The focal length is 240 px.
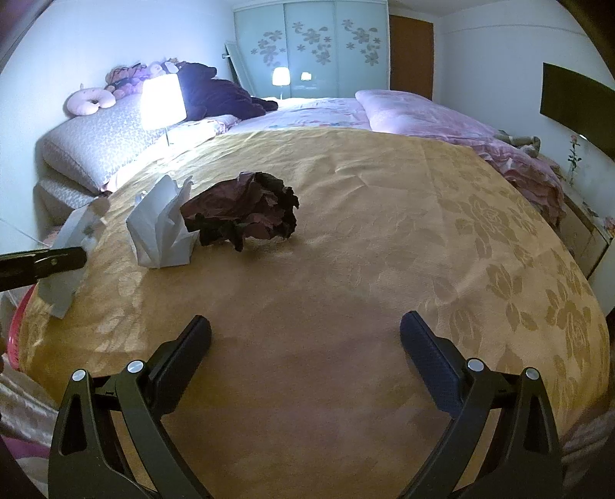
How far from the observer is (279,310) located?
0.124 m

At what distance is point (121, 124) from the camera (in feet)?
2.592

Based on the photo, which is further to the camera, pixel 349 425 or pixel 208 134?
pixel 208 134

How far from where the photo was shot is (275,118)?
3.908 feet

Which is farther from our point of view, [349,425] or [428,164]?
[428,164]

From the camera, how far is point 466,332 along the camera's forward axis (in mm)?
104

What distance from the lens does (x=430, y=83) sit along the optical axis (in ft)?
9.114

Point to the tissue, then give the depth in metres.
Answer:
[162,230], 0.128 metres

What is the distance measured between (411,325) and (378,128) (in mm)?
797

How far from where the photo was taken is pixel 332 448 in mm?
71

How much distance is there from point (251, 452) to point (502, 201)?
0.326 m

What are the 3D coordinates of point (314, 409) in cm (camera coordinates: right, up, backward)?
(0.4, -6.7, -8.5)

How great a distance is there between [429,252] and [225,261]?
0.140 meters

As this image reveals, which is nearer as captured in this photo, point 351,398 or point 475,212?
point 351,398

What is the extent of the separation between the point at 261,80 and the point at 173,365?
12.455 ft

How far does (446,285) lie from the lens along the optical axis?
13.0cm

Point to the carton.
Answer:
[63,288]

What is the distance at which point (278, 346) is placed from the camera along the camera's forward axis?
10.8cm

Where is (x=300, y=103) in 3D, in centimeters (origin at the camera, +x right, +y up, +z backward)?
(-4.2, 121.9, -166.3)
